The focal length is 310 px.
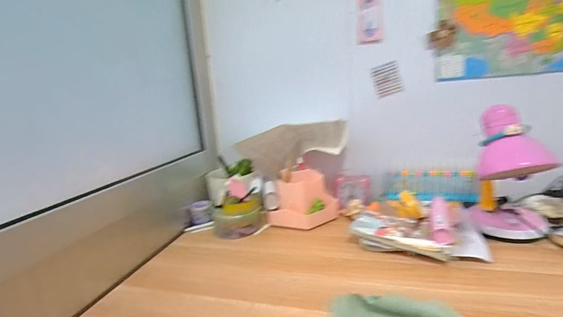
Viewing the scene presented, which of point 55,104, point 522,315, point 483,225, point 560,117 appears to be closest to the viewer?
point 522,315

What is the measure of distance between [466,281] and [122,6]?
88.8cm

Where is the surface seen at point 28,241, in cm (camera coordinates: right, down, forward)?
(-36.0, 11.8, 43.4)

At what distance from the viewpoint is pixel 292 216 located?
74.9 centimetres

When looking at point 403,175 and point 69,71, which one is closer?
point 69,71

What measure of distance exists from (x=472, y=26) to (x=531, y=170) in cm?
37.1

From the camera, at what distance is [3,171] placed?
0.42m

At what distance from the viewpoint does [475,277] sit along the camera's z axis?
1.639 feet

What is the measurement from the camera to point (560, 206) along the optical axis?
660 millimetres

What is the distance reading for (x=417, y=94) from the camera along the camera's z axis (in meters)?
0.76

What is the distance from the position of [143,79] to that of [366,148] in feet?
1.95

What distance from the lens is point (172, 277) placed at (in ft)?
1.83

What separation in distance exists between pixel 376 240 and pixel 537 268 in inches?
10.11

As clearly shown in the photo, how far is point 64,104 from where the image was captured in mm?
539

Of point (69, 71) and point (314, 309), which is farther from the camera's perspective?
point (69, 71)

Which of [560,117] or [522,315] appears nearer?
[522,315]

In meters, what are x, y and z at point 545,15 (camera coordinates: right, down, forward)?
(0.566, -0.305, 0.655)

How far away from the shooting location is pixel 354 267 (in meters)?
0.55

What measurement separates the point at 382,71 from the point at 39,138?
2.383 feet

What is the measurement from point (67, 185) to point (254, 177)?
1.348ft

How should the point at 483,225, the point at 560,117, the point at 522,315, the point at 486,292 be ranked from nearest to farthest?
1. the point at 522,315
2. the point at 486,292
3. the point at 483,225
4. the point at 560,117

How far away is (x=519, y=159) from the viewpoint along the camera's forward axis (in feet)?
1.62

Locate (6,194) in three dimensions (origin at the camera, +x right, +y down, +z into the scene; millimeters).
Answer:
(-400, 52, 444)
